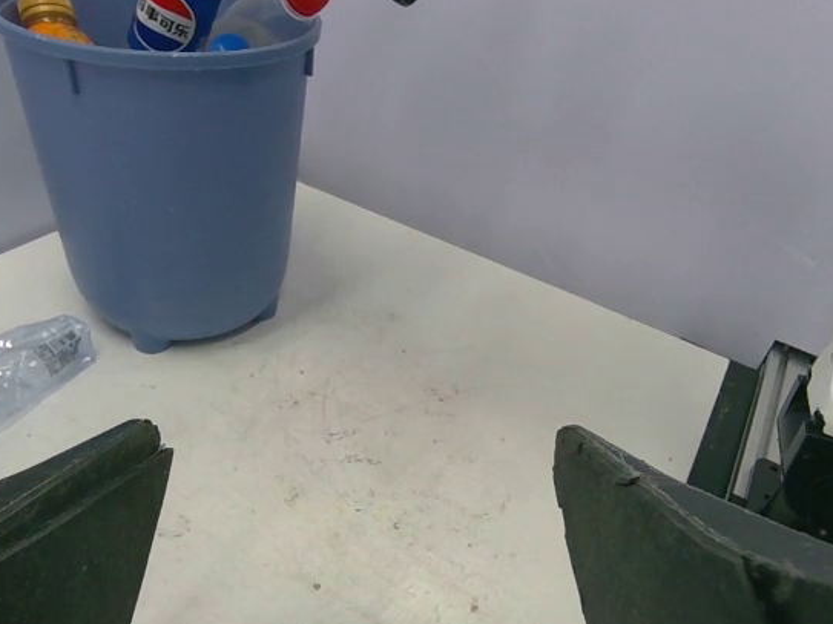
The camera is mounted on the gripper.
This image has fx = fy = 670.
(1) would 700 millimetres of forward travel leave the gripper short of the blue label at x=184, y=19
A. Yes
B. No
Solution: B
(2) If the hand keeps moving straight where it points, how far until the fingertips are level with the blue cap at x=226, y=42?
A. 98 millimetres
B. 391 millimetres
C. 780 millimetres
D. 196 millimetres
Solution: B
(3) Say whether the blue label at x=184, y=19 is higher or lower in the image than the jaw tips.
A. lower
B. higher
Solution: B
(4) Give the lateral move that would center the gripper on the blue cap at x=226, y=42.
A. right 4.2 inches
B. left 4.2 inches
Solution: B
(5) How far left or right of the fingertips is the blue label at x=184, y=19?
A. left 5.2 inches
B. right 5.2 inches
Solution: A
